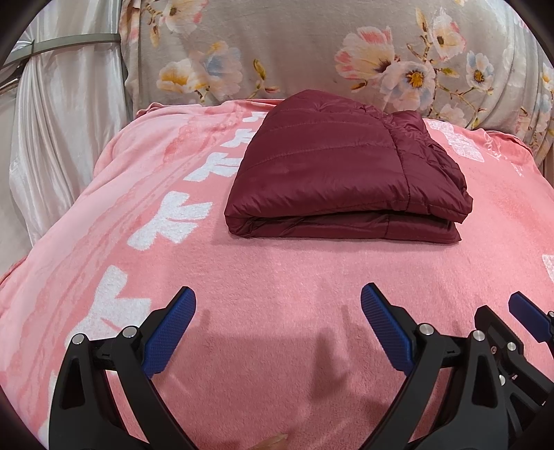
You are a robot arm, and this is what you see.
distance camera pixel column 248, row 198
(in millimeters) 181 mm
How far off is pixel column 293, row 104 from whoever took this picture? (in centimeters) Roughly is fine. 28 cm
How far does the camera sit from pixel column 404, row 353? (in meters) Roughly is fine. 0.06 m
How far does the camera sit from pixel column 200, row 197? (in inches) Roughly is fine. 11 in
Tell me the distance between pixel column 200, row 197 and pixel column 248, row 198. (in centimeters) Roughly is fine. 13 cm
